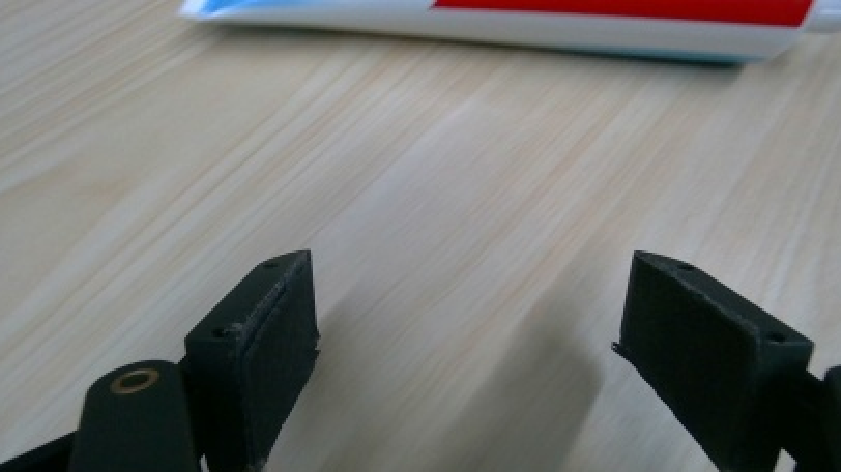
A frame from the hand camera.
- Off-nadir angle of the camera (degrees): 24 degrees
